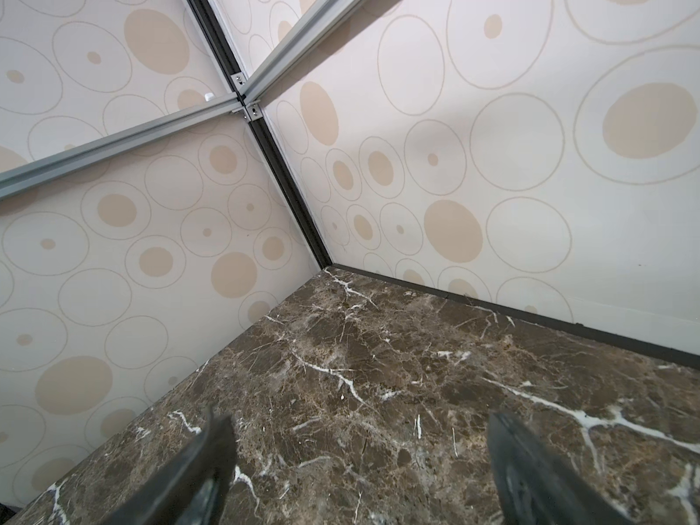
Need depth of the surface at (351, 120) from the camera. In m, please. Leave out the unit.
0.492

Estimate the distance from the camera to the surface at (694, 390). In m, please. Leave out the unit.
0.246

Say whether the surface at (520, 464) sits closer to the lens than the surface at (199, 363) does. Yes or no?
Yes

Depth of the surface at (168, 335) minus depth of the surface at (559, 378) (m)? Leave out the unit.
0.356

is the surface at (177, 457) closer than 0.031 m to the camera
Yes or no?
No

